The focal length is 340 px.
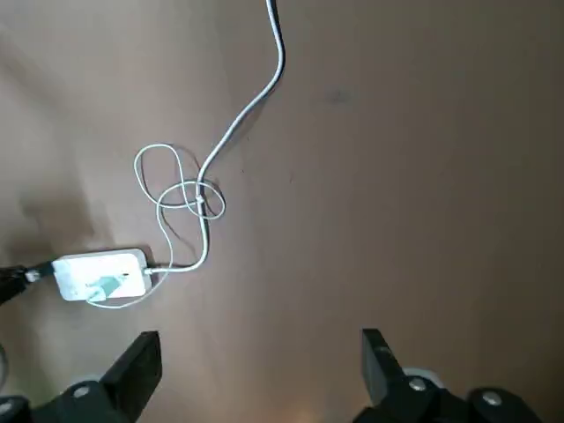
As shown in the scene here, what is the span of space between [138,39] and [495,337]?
82.2cm

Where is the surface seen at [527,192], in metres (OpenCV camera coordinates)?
(0.401, -0.034, 0.556)

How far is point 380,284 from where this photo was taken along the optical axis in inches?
24.65

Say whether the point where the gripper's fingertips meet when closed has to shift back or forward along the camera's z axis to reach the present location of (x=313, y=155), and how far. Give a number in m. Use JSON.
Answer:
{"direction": "forward", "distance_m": 0.424}

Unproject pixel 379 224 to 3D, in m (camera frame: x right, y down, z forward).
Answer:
(0.168, 0.020, 0.597)

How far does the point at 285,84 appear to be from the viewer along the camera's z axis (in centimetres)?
55.5

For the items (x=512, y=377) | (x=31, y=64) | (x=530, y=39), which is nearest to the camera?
(x=530, y=39)

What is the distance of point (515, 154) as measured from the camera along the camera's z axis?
0.544 meters

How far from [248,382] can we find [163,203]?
0.413 metres

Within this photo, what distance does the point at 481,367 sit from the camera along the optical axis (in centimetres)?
64.6

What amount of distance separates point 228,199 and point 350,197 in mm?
216

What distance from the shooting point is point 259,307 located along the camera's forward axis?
2.185 feet

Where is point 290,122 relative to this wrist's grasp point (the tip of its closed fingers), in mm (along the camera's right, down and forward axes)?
(21, -206, 414)

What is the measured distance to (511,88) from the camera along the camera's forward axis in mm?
520

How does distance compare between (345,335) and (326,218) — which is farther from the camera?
(345,335)

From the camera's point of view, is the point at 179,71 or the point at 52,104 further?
the point at 52,104

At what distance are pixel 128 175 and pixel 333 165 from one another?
1.224ft

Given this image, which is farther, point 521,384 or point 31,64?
point 521,384

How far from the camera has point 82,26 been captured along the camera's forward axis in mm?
566

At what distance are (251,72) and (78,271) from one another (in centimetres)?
49.8

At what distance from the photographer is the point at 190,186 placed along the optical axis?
0.616 m

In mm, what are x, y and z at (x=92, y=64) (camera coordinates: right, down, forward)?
(-326, -254, 580)

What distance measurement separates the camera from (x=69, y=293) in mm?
675

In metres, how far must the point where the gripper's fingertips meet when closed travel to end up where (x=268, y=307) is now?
0.525

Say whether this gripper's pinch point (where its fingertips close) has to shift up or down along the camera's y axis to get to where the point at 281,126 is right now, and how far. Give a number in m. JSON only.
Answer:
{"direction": "up", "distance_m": 0.200}

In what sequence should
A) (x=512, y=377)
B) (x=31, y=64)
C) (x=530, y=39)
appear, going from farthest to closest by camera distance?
(x=512, y=377), (x=31, y=64), (x=530, y=39)

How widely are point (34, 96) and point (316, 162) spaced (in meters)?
0.517
